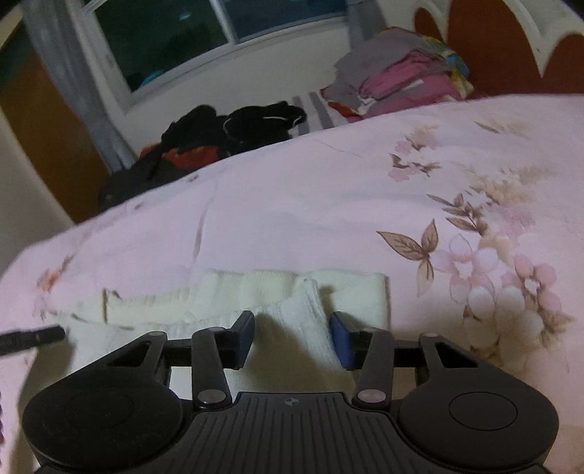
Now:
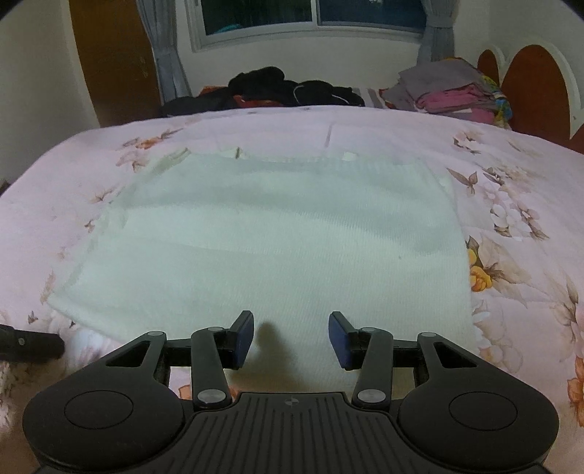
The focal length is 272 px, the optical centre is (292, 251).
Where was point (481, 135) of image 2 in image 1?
[435, 130]
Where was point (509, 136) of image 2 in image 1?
[476, 112]
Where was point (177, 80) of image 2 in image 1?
[118, 147]
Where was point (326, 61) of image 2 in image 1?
[256, 78]
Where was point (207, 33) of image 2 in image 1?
[132, 90]
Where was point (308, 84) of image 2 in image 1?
[236, 114]
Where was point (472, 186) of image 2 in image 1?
[426, 263]
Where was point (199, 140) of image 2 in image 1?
[84, 272]
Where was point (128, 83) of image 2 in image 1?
[75, 163]
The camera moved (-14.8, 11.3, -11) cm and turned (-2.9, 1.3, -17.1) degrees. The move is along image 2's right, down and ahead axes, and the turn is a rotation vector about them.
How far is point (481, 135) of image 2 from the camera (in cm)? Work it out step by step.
Same point in image 1: (435, 130)
Lens distortion: too large to triangulate
Depth ≈ 38.7 cm
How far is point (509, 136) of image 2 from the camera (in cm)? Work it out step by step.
Same point in image 1: (476, 112)
Lens distortion: too large to triangulate
Depth ≈ 39.6 cm
